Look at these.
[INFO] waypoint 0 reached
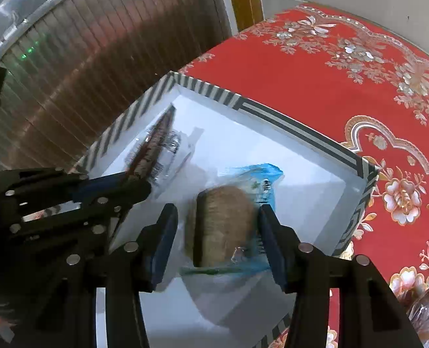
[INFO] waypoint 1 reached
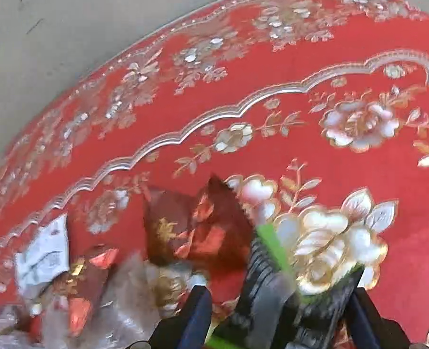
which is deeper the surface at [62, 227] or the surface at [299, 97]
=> the surface at [62, 227]
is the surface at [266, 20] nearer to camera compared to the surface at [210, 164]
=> no
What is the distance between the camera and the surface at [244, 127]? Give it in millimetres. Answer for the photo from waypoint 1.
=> about 208 mm
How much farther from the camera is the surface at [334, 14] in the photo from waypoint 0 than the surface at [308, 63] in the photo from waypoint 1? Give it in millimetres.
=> 47 mm
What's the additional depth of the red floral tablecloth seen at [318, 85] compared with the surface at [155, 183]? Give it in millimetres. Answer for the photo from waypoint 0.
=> about 27 mm
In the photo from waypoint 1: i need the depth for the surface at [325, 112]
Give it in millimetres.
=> about 182 mm
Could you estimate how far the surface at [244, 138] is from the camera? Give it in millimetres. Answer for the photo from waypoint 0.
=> about 183 mm
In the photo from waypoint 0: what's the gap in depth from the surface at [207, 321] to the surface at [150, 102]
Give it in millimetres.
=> about 84 mm
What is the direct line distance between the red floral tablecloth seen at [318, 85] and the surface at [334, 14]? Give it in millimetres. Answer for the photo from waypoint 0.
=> about 284 mm
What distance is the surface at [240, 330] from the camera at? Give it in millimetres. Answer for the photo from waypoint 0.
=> about 116 mm
